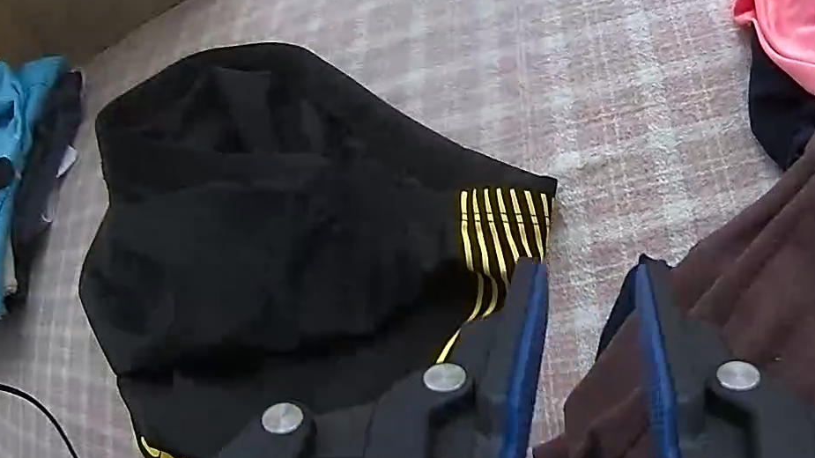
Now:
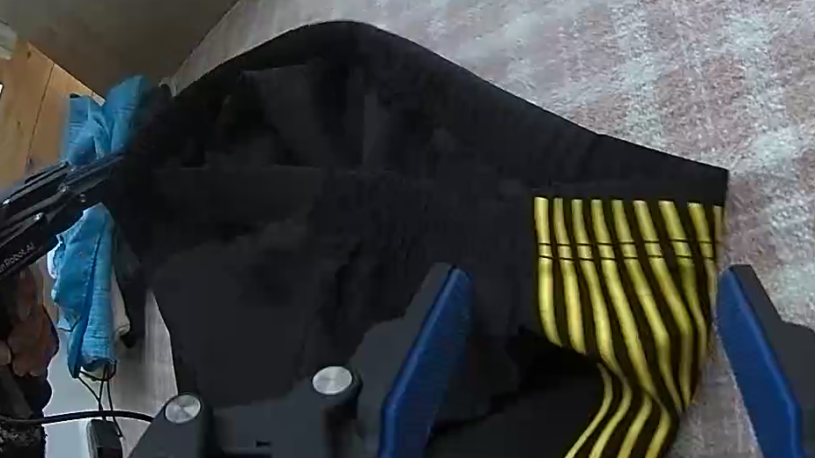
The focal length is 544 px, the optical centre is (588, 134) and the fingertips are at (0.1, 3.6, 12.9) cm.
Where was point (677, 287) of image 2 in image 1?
[528, 239]
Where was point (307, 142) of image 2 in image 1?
[256, 131]
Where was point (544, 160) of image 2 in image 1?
[438, 165]
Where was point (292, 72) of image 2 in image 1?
[254, 76]
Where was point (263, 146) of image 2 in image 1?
[213, 129]
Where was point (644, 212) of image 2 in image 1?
[515, 198]
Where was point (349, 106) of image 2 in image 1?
[288, 109]
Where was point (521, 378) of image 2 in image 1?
[418, 295]
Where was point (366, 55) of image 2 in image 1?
[307, 75]
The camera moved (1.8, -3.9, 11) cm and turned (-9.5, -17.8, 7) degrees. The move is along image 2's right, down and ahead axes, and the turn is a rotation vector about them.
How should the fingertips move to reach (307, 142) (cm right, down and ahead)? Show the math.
Same point in image 1: (256, 131)
Lens distortion: too large to triangulate
Depth by eye ~ 23.8 cm
Right of the camera ~ -13.6 cm
Down from the camera ~ 0.3 cm
Offset = (right, down, depth) - fingertips = (-13.6, 0.3, 23.8) - (0.1, 3.6, 12.9) = (-13.7, -3.3, 10.9) cm
Between the fingers? no
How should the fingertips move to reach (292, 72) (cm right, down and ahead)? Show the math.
Same point in image 1: (254, 76)
Lens distortion: too large to triangulate
Depth by eye ~ 24.6 cm
Right of the camera ~ -15.1 cm
Down from the camera ~ -3.2 cm
Offset = (right, down, depth) - fingertips = (-15.1, -3.2, 24.6) - (0.1, 3.6, 12.9) = (-15.2, -6.8, 11.7) cm
Between the fingers? no
